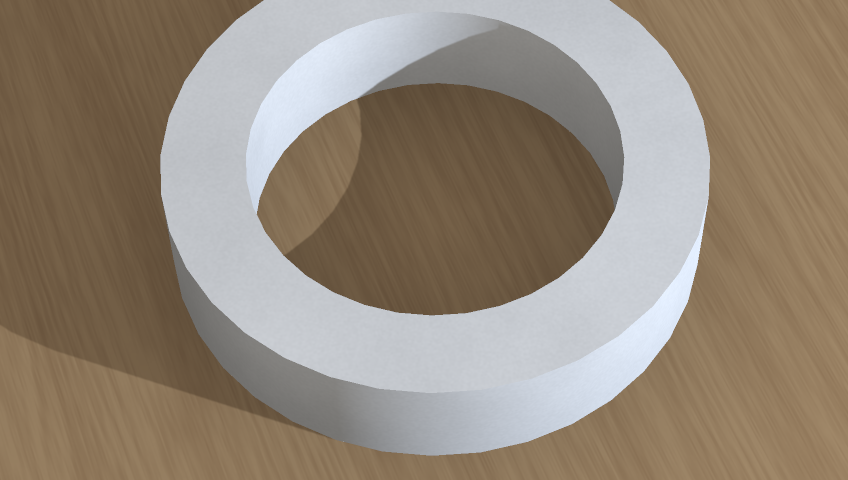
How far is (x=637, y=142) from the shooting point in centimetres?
43.4

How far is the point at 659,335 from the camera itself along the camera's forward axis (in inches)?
16.82

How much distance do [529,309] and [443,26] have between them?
0.077 metres

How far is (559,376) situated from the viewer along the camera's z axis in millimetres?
407

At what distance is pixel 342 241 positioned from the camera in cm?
45.0

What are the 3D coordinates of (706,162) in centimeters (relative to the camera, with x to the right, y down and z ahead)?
(5.6, -1.5, 43.1)

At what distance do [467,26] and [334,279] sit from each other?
0.202 ft

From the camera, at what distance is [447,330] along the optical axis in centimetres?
40.9

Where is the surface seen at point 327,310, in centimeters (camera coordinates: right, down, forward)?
(-1.8, 1.3, 41.2)

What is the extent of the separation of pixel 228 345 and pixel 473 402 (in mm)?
51

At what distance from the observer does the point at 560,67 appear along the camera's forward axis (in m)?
0.452

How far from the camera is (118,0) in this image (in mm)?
488

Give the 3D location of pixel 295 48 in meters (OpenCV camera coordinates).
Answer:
(-0.027, -0.040, 0.449)

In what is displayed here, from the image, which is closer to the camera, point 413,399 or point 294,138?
point 413,399

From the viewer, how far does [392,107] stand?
1.542 ft

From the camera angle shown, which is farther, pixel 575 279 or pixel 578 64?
pixel 578 64

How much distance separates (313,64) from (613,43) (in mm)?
63

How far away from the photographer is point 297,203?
45.6cm

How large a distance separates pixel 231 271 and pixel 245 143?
0.031m

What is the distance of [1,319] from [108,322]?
0.87 inches
